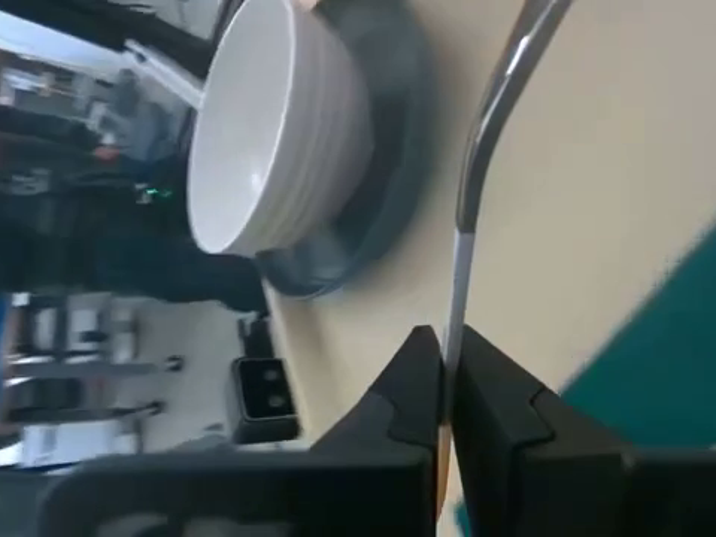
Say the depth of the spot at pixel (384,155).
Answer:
Roughly 25.4 centimetres from the viewpoint.
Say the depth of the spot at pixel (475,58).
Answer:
Roughly 23.4 centimetres from the viewpoint.
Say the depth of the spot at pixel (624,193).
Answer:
Roughly 16.1 centimetres from the viewpoint.
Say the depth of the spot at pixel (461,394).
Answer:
Roughly 8.6 centimetres from the viewpoint.
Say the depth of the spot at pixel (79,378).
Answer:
Roughly 279.0 centimetres from the viewpoint.
